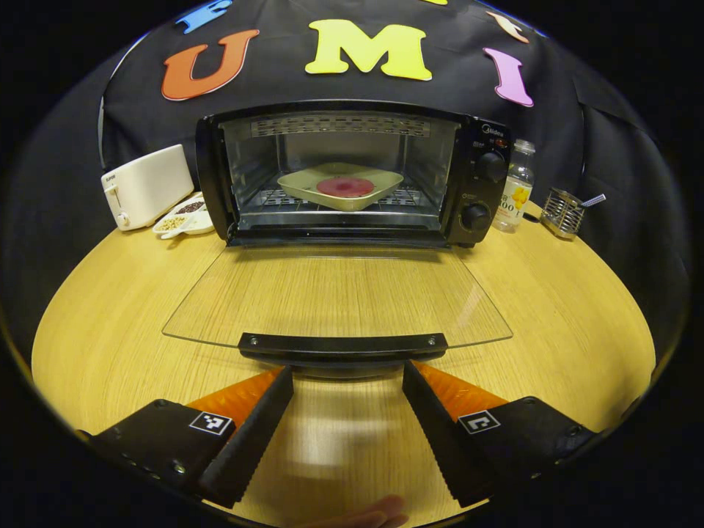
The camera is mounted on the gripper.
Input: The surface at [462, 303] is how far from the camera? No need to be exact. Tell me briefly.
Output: Around 225 millimeters.
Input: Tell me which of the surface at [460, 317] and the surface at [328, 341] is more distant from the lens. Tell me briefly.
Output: The surface at [460, 317], it's more distant.
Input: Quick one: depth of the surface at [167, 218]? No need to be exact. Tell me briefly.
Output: I'd estimate 357 millimeters.
